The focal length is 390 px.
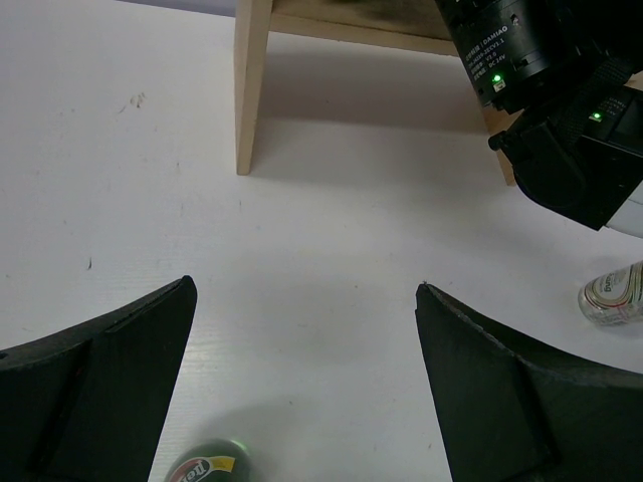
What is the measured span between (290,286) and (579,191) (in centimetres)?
28.5

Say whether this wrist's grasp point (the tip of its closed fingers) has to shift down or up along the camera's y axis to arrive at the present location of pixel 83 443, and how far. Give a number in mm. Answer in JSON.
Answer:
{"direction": "down", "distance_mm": 24}

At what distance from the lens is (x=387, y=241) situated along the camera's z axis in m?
0.48

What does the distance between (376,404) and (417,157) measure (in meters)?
0.33

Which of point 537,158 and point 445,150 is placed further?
point 445,150

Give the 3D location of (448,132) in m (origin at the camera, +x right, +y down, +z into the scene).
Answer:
(0.191, -0.166, 0.583)

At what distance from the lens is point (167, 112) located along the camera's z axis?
0.48 metres

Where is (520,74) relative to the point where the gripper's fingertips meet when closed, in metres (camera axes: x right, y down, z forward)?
(0.119, -0.113, 0.070)

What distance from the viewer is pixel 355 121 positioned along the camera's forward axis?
548 millimetres

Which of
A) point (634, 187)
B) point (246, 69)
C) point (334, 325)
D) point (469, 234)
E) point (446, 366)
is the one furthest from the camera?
point (469, 234)

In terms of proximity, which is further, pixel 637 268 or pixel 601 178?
pixel 637 268

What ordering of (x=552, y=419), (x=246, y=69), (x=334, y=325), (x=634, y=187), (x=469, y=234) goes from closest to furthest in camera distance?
(x=552, y=419) → (x=634, y=187) → (x=246, y=69) → (x=334, y=325) → (x=469, y=234)

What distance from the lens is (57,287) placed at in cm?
37.5

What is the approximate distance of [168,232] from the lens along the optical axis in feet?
1.39

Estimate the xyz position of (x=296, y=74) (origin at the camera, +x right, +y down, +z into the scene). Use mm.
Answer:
(-33, -240, 557)

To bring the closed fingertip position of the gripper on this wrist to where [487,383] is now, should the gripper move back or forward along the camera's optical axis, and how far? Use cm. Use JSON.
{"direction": "back", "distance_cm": 6.3}

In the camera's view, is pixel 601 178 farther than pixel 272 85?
No

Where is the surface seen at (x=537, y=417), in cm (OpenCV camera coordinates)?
(3.7, 3.0, 6.6)

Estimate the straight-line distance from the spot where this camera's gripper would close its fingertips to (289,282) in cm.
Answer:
28.5

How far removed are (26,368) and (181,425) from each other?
33.0 centimetres

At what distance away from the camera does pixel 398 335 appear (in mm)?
437

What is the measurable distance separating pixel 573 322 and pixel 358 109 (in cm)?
40.2

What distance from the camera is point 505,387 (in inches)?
3.05

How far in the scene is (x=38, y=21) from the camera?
1.613ft

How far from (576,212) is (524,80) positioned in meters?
0.09

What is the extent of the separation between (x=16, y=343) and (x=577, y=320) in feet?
2.04

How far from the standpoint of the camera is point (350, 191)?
49.9cm
